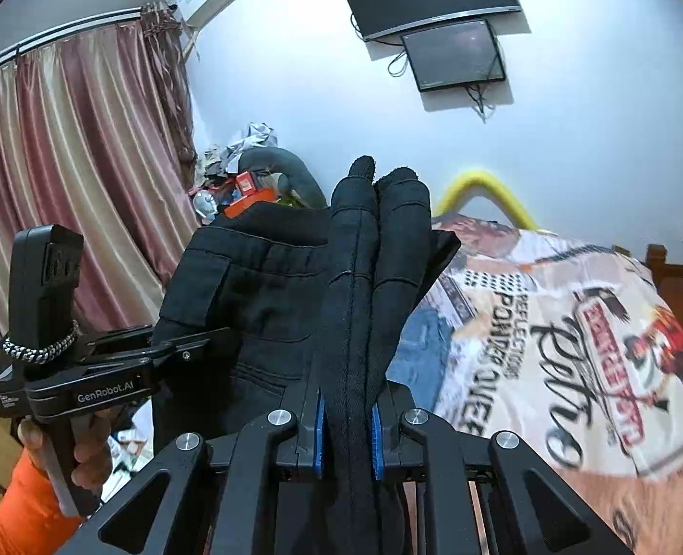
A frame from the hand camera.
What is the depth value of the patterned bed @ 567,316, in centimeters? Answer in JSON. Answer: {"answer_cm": 40.5}
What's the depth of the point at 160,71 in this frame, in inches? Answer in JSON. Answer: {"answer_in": 54.9}
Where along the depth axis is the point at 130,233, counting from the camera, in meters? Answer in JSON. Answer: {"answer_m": 1.434}
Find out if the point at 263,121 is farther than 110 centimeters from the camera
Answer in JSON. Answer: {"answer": true}
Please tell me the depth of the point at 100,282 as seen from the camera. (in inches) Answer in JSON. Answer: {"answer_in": 46.5}
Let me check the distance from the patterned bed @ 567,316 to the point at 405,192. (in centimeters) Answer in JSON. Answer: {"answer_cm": 46.9}
